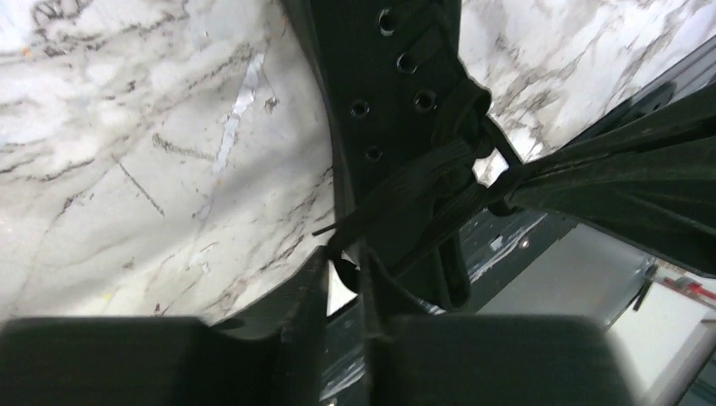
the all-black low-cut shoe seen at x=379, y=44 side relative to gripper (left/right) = right
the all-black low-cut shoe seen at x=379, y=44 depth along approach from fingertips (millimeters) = 53
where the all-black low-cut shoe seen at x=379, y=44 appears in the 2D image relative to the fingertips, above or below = above
